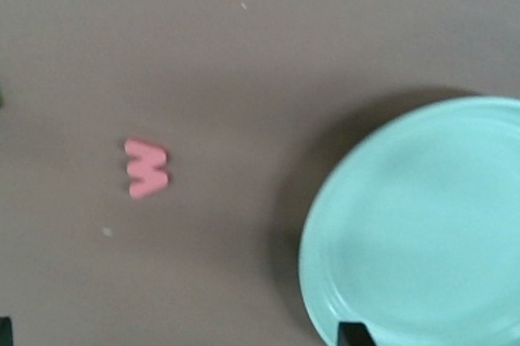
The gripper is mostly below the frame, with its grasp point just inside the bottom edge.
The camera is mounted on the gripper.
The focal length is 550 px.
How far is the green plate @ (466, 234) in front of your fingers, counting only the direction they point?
Roughly 18.2 cm.
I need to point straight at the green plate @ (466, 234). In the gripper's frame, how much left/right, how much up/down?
Go 17.2 cm right and 2.6 cm down.
